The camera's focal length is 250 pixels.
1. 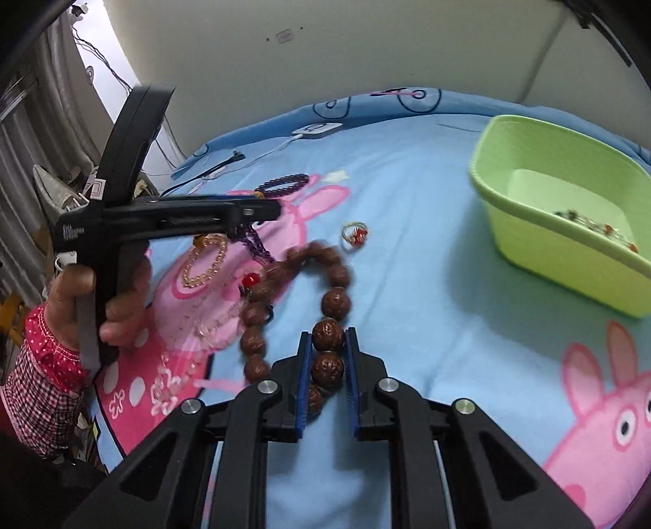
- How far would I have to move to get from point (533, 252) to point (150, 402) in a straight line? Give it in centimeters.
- roughly 25.3cm
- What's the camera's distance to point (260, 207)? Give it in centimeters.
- Its depth is about 17.7cm.
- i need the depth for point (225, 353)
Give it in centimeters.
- About 13.9cm.
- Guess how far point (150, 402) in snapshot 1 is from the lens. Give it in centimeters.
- About 12.9cm from the camera.
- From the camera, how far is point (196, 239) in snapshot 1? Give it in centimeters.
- That's 25.1cm.
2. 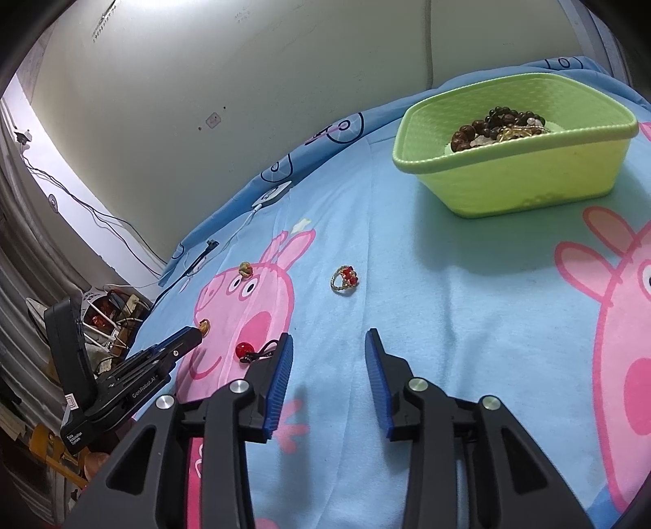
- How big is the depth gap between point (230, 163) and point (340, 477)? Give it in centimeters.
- 37.3cm behind.
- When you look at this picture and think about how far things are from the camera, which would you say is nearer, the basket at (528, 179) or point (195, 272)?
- The basket at (528, 179) is closer.
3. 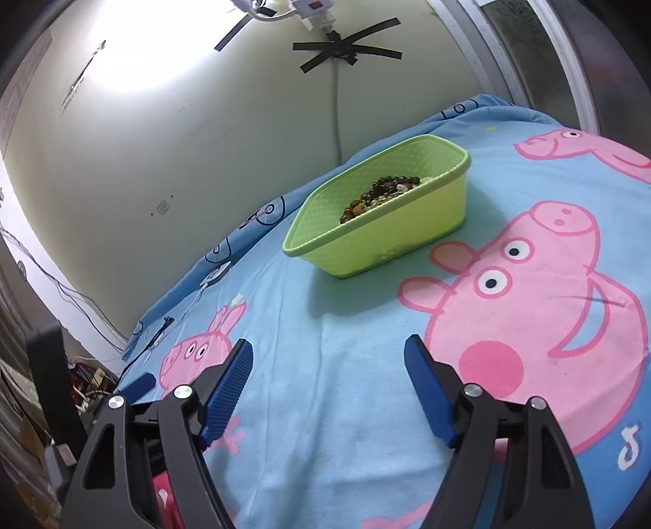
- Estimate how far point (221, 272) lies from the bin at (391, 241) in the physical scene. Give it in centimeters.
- They're about 39.9cm apart.
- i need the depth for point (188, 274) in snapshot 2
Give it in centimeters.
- Roughly 49.0cm.
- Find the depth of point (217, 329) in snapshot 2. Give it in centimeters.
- The camera is 24.3cm from point (217, 329) in snapshot 2.
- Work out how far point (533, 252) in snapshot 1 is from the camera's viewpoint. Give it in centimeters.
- Roughly 9.2cm from the viewpoint.
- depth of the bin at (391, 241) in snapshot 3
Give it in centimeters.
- Looks like 18.1cm.
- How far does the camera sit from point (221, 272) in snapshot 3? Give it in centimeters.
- Close to 48.0cm.
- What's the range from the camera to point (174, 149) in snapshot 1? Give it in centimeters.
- It's about 63.8cm away.
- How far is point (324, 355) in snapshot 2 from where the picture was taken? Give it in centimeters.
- Maybe 13.9cm.
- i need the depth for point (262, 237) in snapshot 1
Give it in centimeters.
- Looks like 20.9cm.
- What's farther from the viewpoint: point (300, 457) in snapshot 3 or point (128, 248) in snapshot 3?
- Point (128, 248) in snapshot 3 is further away.
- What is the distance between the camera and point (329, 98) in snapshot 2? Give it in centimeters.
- I'd estimate 34.2cm.
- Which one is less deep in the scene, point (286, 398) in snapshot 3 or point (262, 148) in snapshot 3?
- Point (286, 398) in snapshot 3 is in front.
